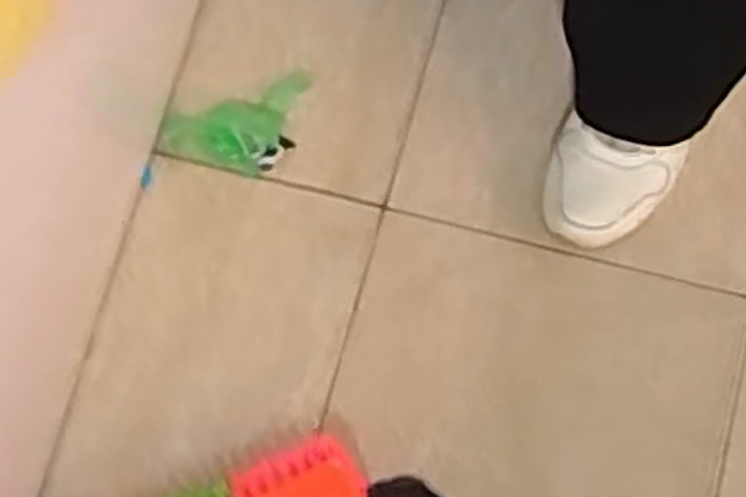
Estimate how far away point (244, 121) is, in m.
0.789
